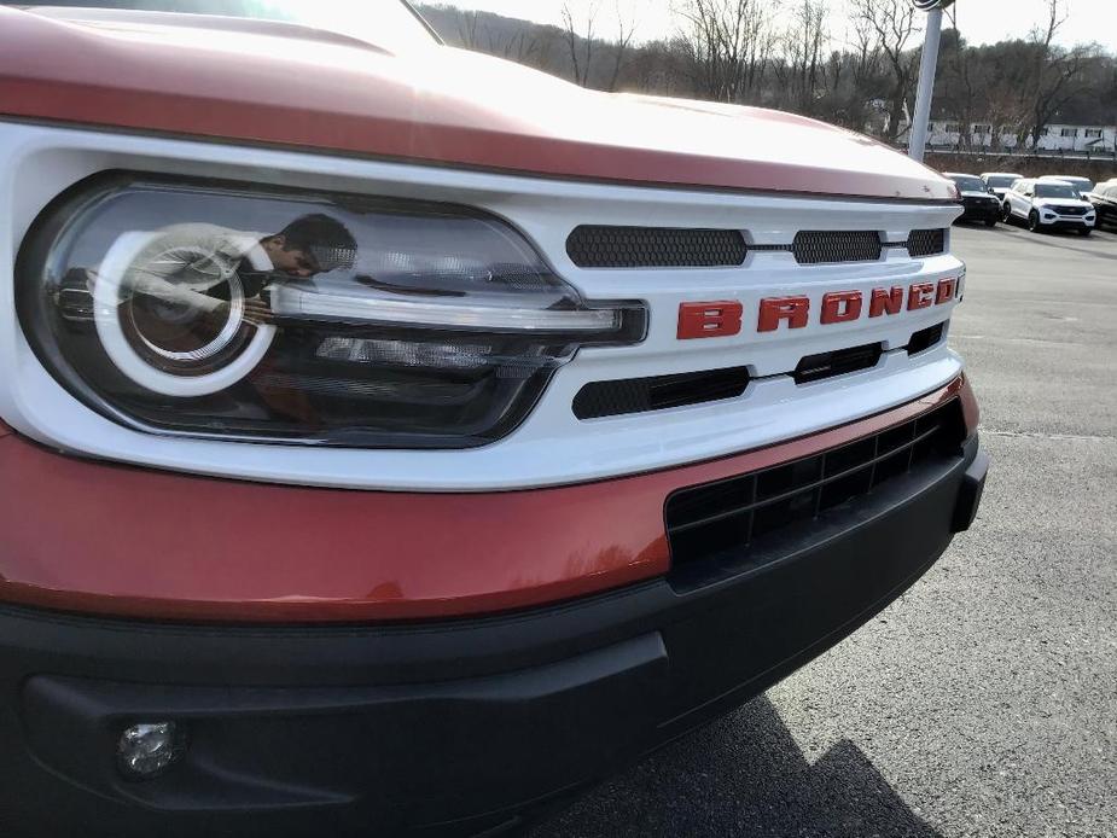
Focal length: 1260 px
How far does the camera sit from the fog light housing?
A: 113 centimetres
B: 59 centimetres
A
